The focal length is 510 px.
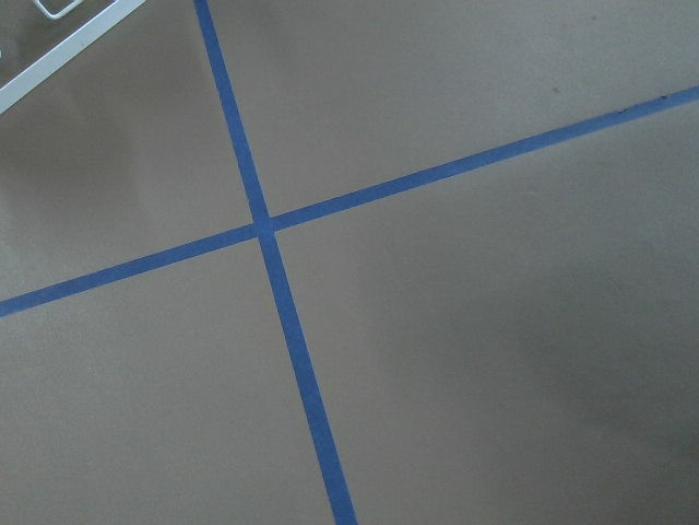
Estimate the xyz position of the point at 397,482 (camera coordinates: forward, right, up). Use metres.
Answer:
(0.245, 0.023, -0.105)

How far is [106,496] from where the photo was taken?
252 millimetres

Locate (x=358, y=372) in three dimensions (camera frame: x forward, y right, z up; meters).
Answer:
(0.267, 0.005, -0.056)

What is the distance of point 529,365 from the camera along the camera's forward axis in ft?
0.859

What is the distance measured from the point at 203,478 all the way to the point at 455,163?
0.741 ft

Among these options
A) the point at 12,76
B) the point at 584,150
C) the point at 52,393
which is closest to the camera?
the point at 52,393

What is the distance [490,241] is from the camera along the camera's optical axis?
0.954ft

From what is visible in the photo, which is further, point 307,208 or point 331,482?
point 307,208

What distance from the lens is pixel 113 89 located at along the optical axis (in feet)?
1.167

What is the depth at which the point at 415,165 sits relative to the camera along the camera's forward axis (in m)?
0.314

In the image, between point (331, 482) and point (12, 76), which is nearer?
point (331, 482)

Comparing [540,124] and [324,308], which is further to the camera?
[540,124]

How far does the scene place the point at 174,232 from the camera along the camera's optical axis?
307mm

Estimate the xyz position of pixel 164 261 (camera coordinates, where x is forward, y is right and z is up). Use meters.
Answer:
(0.300, -0.109, 0.002)

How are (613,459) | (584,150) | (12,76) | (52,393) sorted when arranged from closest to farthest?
(613,459) < (52,393) < (584,150) < (12,76)

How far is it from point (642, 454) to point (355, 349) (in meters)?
0.147

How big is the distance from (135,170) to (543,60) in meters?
0.278

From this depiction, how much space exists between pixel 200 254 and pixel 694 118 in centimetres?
31.4

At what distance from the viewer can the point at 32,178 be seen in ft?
1.084

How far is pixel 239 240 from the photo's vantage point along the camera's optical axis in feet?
0.991

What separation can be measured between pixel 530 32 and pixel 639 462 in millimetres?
277

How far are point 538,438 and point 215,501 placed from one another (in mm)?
161

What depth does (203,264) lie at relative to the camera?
29.8 centimetres
